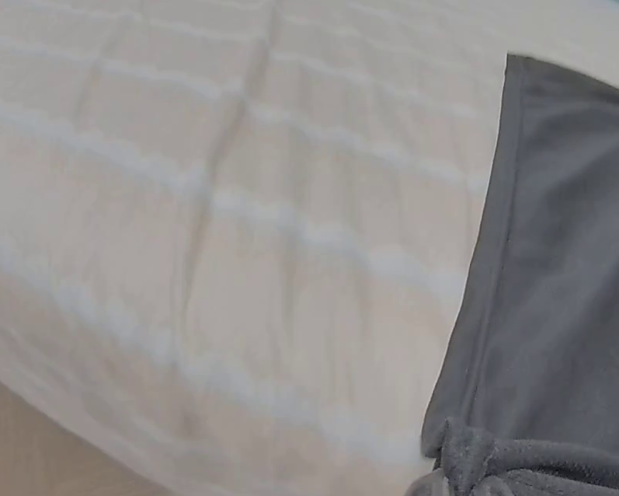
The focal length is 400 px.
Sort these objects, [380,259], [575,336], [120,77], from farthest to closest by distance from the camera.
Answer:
[120,77]
[380,259]
[575,336]

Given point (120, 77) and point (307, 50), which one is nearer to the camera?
point (120, 77)

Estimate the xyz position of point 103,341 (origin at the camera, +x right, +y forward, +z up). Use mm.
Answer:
(-98, 188, -41)

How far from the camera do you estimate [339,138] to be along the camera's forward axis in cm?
24.2

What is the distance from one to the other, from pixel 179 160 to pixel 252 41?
15.5 cm

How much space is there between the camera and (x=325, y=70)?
300mm

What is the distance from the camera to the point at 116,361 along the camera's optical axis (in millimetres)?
190

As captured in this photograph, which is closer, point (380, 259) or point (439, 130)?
point (380, 259)

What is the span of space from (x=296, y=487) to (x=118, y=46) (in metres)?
0.34

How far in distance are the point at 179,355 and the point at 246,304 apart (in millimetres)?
36

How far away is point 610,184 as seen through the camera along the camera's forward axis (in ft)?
0.68

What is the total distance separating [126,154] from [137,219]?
0.164ft

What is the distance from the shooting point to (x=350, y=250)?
0.608 feet

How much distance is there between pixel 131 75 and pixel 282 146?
13.9 centimetres

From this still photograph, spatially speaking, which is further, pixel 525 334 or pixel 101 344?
pixel 101 344

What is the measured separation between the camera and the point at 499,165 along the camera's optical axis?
224 mm

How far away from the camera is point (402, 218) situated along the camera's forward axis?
19.9 centimetres

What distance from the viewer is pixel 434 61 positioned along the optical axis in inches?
13.08

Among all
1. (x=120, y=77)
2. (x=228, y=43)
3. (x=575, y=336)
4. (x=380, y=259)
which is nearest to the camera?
(x=575, y=336)

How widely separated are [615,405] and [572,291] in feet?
0.18

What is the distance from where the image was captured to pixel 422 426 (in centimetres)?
14.0

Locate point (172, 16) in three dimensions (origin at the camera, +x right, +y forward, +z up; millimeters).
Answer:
(-138, 358, 208)

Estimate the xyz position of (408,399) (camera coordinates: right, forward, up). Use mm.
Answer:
(35, 145, -58)
